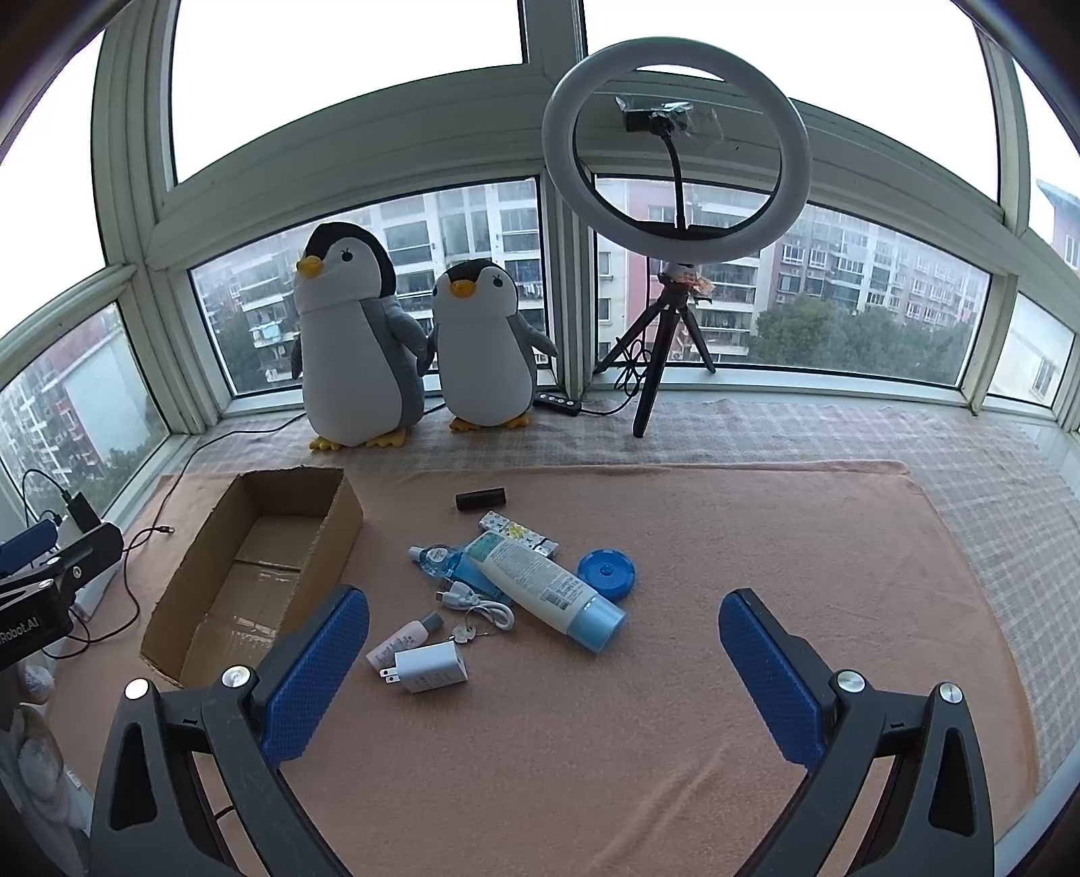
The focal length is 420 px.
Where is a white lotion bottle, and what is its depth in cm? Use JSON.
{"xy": [551, 591], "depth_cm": 31.2}
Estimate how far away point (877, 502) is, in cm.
38.5
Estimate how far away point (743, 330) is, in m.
0.577
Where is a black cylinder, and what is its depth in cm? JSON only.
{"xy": [481, 500], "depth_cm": 42.7}
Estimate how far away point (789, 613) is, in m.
0.303
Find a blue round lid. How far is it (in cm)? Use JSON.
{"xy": [608, 574], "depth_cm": 34.4}
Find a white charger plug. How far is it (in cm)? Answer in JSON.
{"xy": [433, 668], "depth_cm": 26.4}
